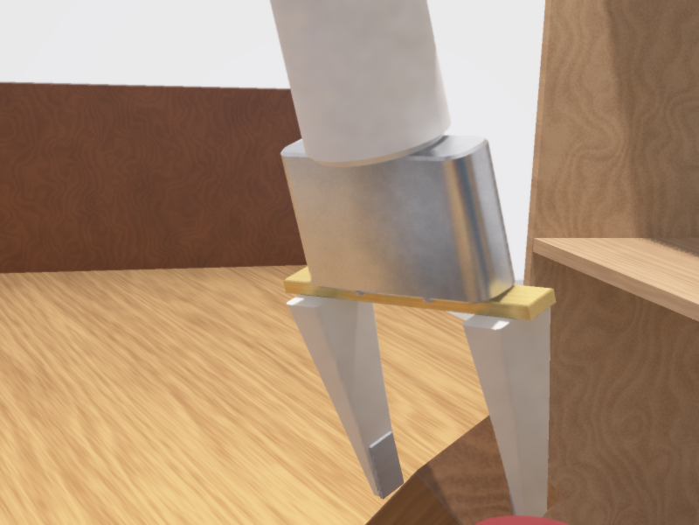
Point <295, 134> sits 2.0 meters from the camera.
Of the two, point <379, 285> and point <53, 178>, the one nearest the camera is point <379, 285>.
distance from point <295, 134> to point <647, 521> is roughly 1.2 meters
